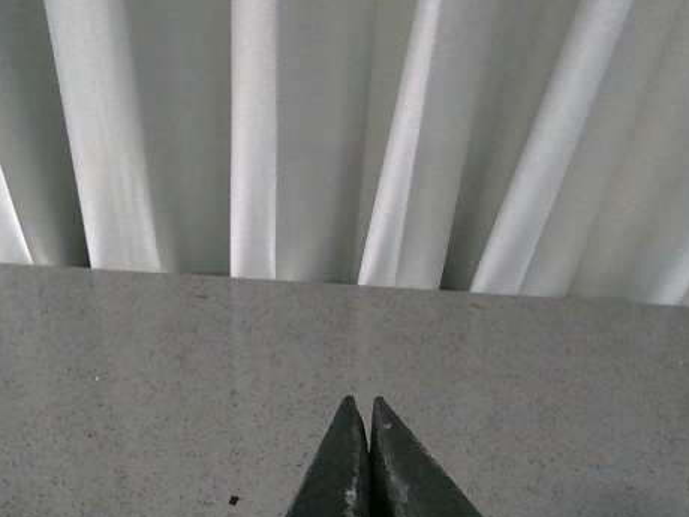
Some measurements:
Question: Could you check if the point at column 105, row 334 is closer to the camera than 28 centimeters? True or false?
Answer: False

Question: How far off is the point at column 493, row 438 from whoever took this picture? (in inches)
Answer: Depth: 17.9 inches.

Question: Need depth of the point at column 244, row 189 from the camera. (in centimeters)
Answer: About 56.7 centimeters from the camera.

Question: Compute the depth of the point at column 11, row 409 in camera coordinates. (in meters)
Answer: Its depth is about 0.436 meters.

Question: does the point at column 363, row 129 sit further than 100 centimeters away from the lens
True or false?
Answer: False

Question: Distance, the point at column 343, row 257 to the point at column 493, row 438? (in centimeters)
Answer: Best guess: 25.7 centimeters.

